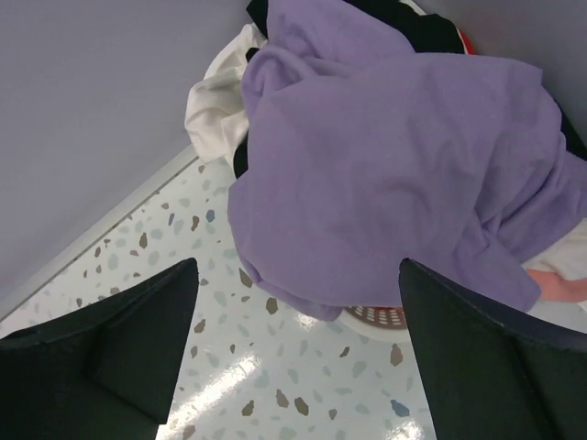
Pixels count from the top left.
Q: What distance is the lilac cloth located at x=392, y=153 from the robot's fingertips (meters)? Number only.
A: 0.11
